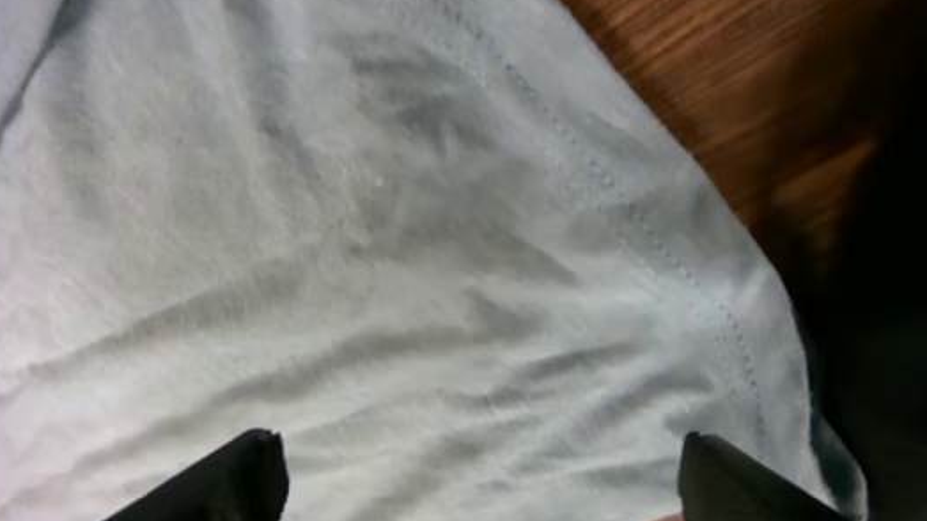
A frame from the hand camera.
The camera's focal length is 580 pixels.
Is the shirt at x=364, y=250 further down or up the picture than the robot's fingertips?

In the picture, the shirt at x=364, y=250 appears further up.

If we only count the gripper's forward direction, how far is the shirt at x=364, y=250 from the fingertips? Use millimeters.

Roughly 63 mm ahead of the tips.

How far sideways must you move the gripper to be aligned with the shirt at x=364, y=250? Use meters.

Roughly 0.031 m left for the shirt at x=364, y=250.

